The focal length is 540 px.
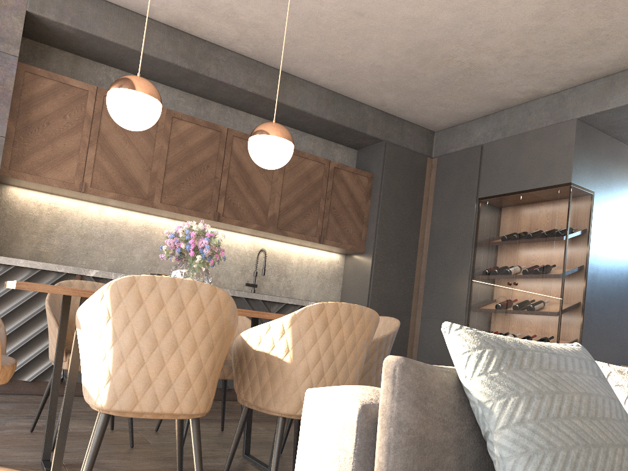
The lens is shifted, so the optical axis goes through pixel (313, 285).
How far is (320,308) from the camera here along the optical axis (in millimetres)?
1969

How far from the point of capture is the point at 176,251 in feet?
8.47

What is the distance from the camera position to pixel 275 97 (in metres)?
5.02

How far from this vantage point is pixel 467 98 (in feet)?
17.0

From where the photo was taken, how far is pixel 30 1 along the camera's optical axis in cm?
395

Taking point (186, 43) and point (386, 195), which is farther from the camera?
point (386, 195)

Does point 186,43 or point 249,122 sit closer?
point 186,43

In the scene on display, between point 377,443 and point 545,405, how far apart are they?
0.36 m

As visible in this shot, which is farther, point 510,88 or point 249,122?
point 249,122

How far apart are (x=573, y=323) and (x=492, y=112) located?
2250 millimetres

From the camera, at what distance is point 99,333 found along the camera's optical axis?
1692mm

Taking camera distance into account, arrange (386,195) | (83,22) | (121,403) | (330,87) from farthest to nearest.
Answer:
(386,195), (330,87), (83,22), (121,403)

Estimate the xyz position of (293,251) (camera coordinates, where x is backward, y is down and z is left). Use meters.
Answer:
(-5.69, -0.35, 0.22)

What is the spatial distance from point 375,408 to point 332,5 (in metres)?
3.56

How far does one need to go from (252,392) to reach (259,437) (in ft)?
4.62

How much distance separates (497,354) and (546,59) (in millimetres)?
3964

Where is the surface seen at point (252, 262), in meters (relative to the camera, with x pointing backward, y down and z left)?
(-5.44, -0.22, 0.62)

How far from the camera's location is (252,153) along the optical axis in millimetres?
2756

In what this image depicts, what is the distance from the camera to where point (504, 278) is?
16.6 ft

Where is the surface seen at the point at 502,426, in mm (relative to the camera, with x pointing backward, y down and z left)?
(-1106, 289, -385)

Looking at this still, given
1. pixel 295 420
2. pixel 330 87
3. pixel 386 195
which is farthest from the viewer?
pixel 386 195

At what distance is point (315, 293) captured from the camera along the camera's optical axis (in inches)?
230

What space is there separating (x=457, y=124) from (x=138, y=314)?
500 centimetres
